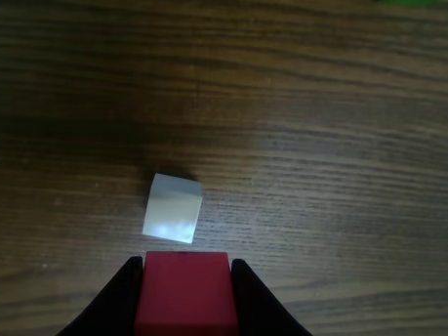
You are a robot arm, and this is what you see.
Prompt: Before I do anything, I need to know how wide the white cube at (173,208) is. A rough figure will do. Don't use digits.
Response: Three centimetres

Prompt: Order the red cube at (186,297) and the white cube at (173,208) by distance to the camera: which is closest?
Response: The red cube

